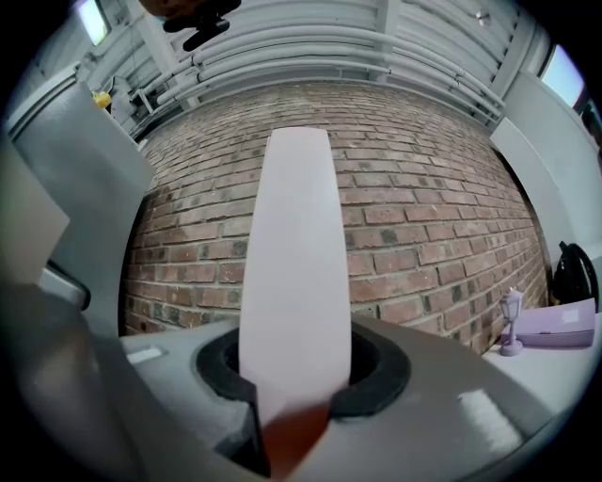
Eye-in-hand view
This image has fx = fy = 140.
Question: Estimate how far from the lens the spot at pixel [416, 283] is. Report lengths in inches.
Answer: 10.7 in.

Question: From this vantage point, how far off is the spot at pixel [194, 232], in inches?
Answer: 14.2 in.

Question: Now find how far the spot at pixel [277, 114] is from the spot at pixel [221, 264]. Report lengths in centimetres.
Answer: 71.8 cm.

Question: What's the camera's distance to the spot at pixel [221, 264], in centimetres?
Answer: 32.2 cm.

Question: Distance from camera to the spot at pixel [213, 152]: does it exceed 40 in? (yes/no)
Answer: No.

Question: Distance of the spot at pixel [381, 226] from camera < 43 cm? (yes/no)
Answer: Yes.

